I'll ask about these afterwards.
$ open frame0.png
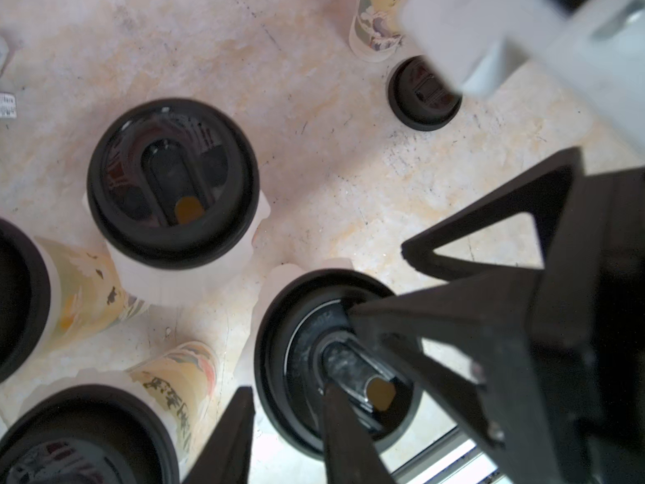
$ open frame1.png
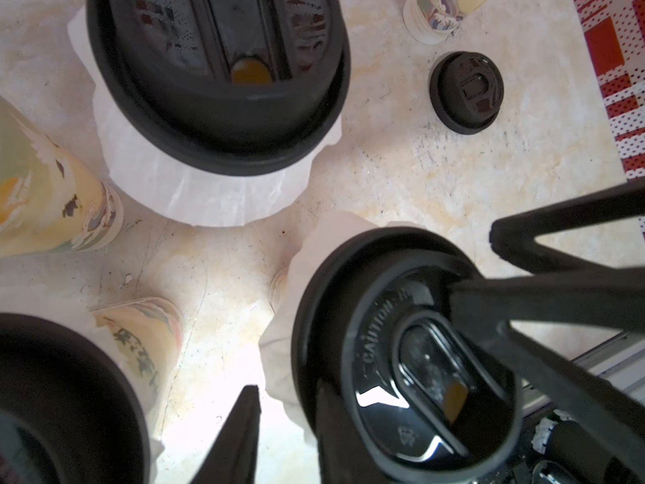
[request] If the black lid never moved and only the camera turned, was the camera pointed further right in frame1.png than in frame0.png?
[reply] no
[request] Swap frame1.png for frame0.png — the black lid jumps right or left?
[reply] left
